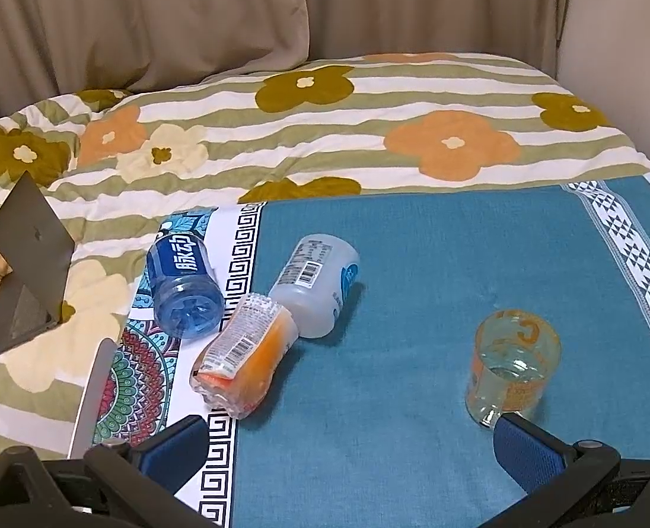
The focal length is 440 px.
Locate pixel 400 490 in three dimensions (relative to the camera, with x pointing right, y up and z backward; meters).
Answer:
(0.053, -0.161, -0.284)

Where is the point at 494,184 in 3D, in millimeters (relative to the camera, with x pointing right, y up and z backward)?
(328, 162, -813)

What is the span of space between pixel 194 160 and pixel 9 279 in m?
0.513

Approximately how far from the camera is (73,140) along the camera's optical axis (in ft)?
3.881

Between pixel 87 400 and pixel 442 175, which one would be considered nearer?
pixel 87 400

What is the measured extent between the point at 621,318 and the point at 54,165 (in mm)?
1336

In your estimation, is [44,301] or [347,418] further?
[44,301]

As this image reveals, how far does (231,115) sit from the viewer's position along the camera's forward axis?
1.110m

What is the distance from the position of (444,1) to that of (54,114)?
1.362 m

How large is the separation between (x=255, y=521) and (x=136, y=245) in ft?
2.152

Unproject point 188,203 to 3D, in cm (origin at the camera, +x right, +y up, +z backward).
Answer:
(-28.0, 12.8, -88.2)

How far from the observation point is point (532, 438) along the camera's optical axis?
0.349ft

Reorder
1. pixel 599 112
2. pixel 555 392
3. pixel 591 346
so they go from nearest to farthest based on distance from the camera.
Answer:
pixel 555 392
pixel 591 346
pixel 599 112

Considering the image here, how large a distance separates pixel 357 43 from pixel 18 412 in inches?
56.67

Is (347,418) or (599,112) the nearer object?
(347,418)

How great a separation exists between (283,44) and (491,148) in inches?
30.41

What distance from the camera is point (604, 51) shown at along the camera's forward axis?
1042mm

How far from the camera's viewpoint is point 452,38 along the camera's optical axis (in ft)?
4.569

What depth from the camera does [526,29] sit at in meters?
1.333

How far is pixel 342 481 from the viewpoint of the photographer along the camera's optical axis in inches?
11.57

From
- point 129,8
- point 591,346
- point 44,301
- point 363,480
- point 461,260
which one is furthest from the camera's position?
point 129,8

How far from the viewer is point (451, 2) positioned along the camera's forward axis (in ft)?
4.253

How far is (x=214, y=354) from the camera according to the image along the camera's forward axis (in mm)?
314
